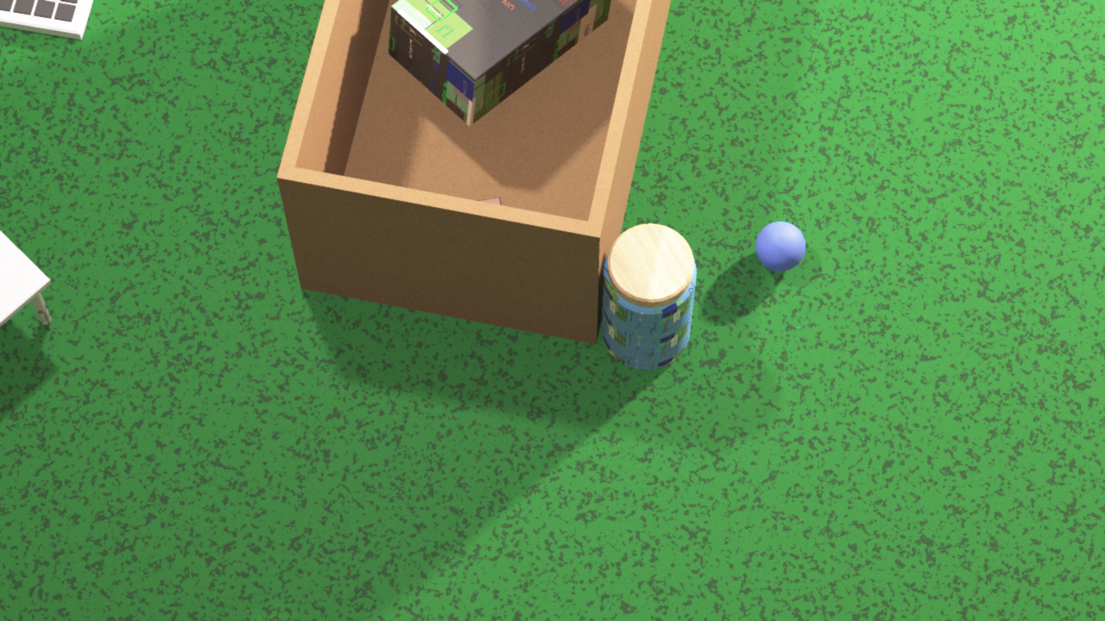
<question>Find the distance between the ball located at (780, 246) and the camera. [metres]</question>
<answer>2.4m</answer>
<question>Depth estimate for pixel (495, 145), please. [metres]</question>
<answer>2.4m</answer>
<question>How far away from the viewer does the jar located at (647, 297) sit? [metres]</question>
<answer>2.2m</answer>
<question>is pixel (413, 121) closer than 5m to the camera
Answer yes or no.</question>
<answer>Yes</answer>
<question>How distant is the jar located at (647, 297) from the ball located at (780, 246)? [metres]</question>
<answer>0.2m</answer>
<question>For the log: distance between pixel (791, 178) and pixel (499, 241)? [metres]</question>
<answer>0.3m</answer>
